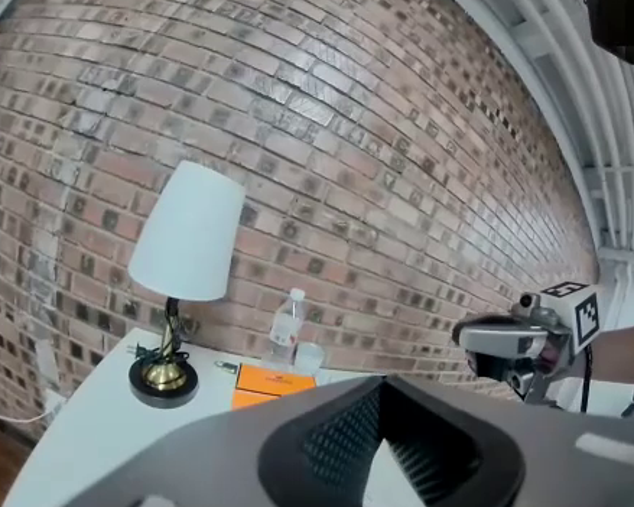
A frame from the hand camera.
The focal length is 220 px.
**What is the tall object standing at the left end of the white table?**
It is a table lamp with a white shade and a dark and gold base.

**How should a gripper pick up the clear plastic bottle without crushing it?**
Grip it gently around the middle with light, even pressure and keep it upright as you lift.

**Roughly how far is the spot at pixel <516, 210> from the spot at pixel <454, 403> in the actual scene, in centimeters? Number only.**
122.4

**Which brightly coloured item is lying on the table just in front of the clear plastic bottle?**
The orange box

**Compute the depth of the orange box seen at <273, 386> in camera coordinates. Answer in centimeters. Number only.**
37.0

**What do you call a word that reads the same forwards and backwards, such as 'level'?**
A word that reads the same in both directions is called a palindrome.

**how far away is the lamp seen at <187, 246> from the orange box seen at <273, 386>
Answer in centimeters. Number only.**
27.8

